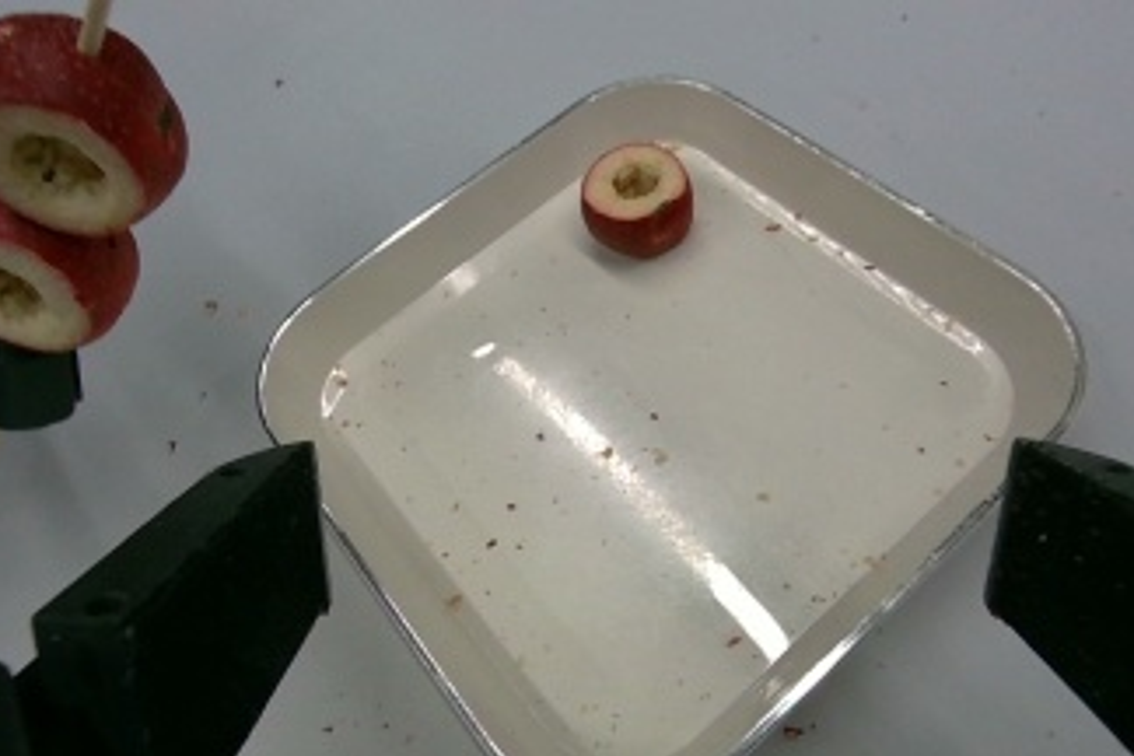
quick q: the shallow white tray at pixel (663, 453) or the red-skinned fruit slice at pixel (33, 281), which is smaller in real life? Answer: The red-skinned fruit slice
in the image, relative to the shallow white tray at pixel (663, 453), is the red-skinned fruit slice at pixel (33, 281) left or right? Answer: Left
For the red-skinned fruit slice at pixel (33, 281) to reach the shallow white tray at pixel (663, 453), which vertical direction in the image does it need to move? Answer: Down
